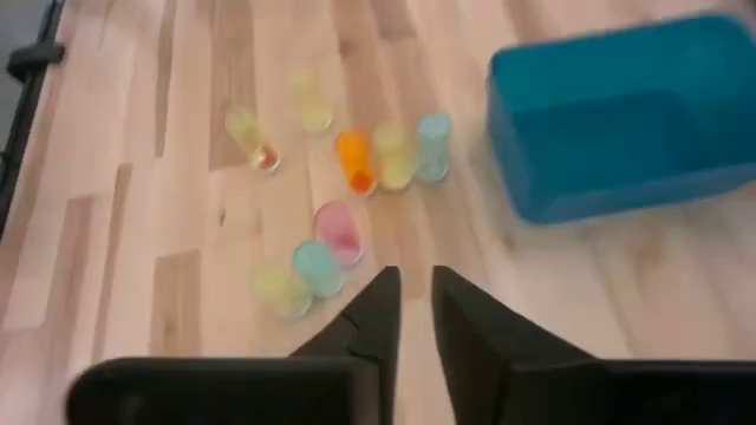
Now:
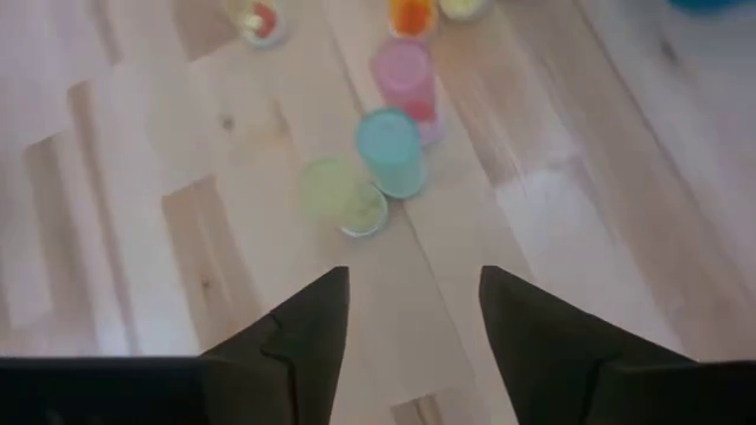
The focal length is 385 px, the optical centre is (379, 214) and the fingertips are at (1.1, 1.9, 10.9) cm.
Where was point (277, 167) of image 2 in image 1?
[245, 255]
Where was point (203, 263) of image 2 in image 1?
[171, 312]
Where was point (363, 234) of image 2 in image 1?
[289, 315]
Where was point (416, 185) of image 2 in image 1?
[334, 290]
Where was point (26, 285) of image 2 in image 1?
[28, 299]
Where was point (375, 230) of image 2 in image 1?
[298, 315]
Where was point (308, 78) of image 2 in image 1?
[285, 202]
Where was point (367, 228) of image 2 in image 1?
[293, 312]
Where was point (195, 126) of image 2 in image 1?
[198, 214]
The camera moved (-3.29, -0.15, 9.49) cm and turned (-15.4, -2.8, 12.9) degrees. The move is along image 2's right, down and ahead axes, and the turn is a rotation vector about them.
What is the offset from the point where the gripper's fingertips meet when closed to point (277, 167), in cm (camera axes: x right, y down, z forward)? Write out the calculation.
Match in image 1: (245, 255)
Lens distortion: small, but the parallax is too slight for a reliable depth
Depth by eye ≈ 21.4 cm
Right of the camera = (x − centre x) × depth / focal length = (277 − 379) × 21.4 / 385 = -5.7 cm
Down from the camera = (y − centre y) × depth / focal length = (167 − 214) × 21.4 / 385 = -2.6 cm
From the fingertips = (right, down, depth) − fingertips = (-5.7, -2.6, 21.4) − (1.1, 1.9, 10.9) = (-6.8, -4.5, 10.5) cm
Between the fingers? no
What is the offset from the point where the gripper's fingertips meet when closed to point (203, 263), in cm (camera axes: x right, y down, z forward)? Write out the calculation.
Match in image 1: (171, 312)
Lens distortion: small, but the parallax is too slight for a reliable depth
Depth by eye ≈ 21.5 cm
Right of the camera = (x − centre x) × depth / focal length = (203 − 379) × 21.5 / 385 = -9.8 cm
Down from the camera = (y − centre y) × depth / focal length = (263 − 214) × 21.5 / 385 = 2.7 cm
From the fingertips = (right, down, depth) − fingertips = (-9.8, 2.7, 21.5) − (1.1, 1.9, 10.9) = (-10.9, 0.8, 10.6) cm
Between the fingers? no
